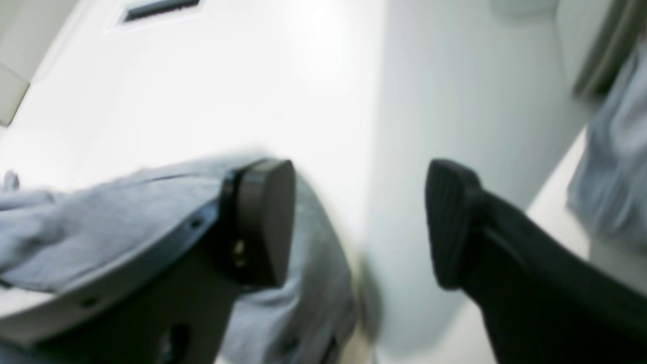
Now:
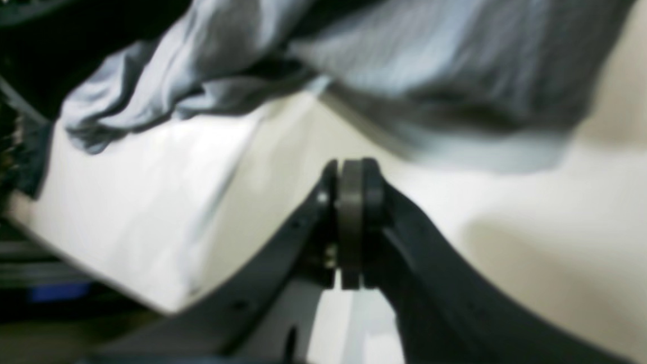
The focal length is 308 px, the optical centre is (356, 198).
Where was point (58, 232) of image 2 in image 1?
out of view
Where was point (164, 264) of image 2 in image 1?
out of view
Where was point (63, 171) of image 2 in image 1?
out of view
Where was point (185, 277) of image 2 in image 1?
out of view
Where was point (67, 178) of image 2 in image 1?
out of view
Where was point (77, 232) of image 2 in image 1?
out of view
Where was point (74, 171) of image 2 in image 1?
out of view
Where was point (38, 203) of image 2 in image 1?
out of view
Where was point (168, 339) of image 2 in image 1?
on the gripper
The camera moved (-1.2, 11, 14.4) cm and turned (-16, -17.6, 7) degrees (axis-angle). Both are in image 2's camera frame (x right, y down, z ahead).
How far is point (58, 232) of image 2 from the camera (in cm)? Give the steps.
In image 1: out of view, so can't triangulate
Depth by eye ≈ 53.8 cm
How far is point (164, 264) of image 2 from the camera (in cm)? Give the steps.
In image 1: out of view, so can't triangulate
Depth by eye ≈ 29.9 cm
